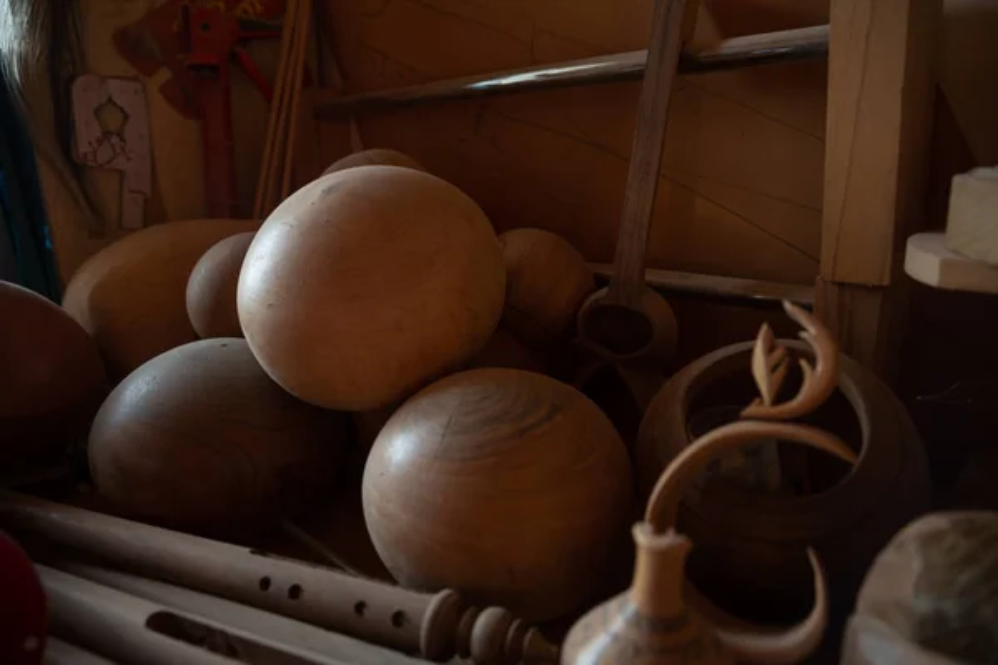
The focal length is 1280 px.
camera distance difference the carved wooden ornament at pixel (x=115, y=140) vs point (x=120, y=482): 0.46 m
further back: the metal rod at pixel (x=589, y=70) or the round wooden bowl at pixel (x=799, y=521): the metal rod
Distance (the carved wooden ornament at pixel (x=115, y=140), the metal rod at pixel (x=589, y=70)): 0.65 m
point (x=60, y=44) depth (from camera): 1.62 m
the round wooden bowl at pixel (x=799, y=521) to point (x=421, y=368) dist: 0.35 m
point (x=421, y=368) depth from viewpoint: 1.12 m
